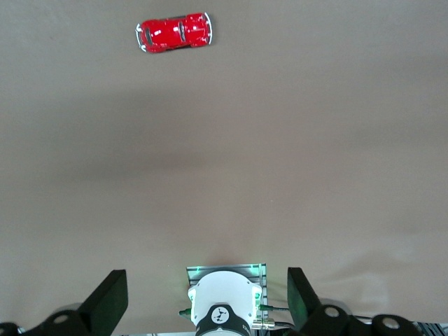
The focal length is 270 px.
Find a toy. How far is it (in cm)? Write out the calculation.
Location: (189, 31)
Opposite edges: (137, 38), (211, 28)
Size in the image = sqrt((211 - 137)^2 + (38 - 28)^2) = 75 px
True size ≈ 11.9 cm
Distance = focal length * true size / size in the image = 270 * 11.9 / 75 = 42.8 cm
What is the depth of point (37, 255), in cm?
67.3
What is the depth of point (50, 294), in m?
0.75
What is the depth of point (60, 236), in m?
0.64
